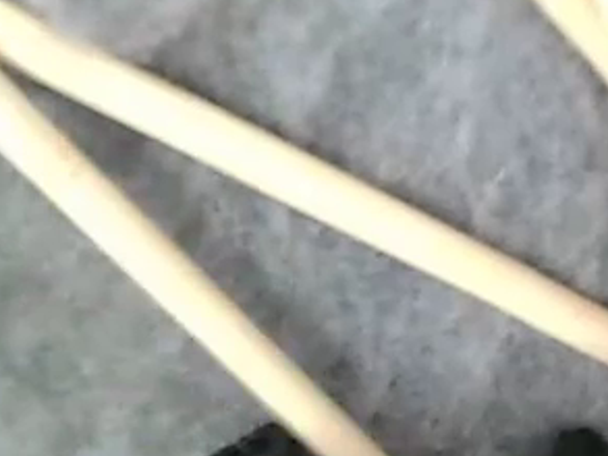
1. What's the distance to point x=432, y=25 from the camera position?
approximately 10.0 cm
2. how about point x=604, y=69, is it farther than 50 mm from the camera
yes
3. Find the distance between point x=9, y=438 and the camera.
approximately 11.7 cm
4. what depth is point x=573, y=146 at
approximately 10.3 cm
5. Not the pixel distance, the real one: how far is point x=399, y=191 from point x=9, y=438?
approximately 5.7 cm
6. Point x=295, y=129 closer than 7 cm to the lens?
no
